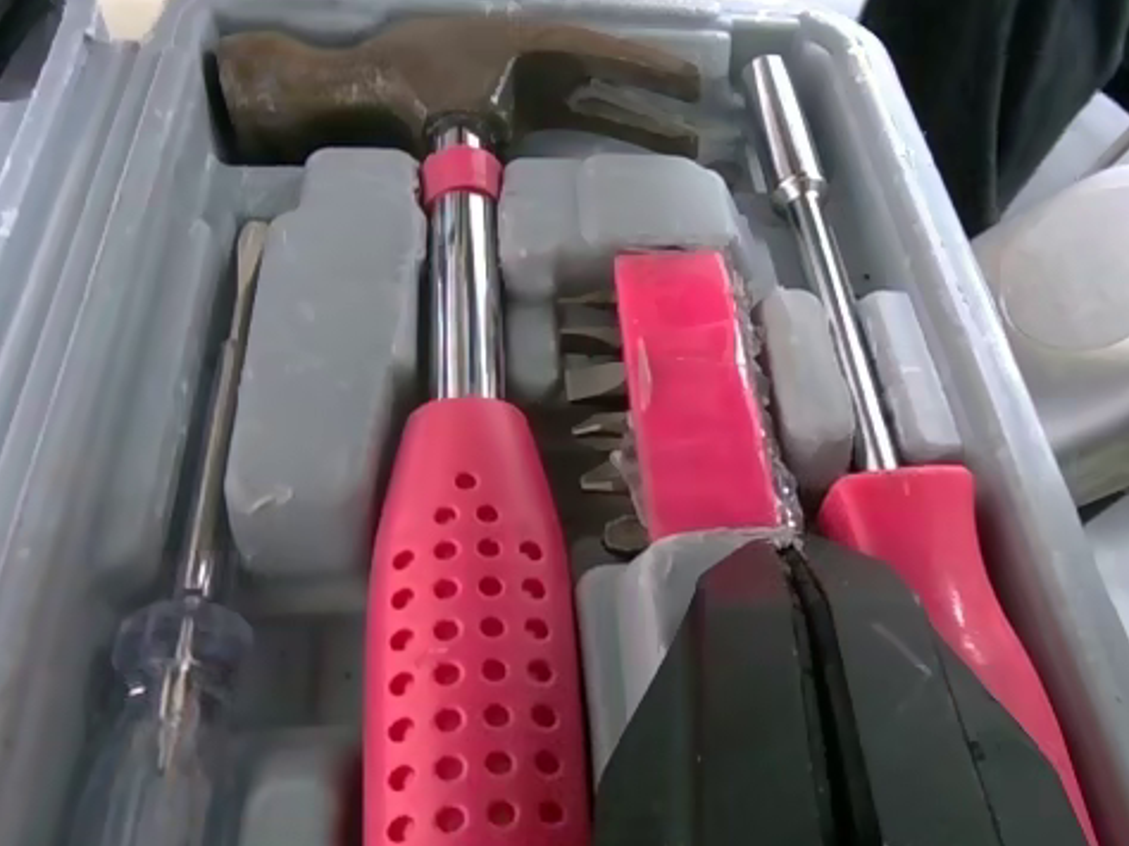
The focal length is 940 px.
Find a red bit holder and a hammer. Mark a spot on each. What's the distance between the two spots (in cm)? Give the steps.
Red bit holder: pixel (684, 413), depth ≈ 11.5 cm
Hammer: pixel (463, 620), depth ≈ 9.4 cm
Offset across the image ≈ 3.1 cm
Depth offset = 11.5 - 9.4 = 2.1 cm
Distance = sqrt(offset across the image^2 + depth offset^2) = sqrt(3.1^2 + 2.1^2) = 3.7 cm
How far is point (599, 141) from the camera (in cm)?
15.1
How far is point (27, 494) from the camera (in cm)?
9.3
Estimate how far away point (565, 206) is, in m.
0.13
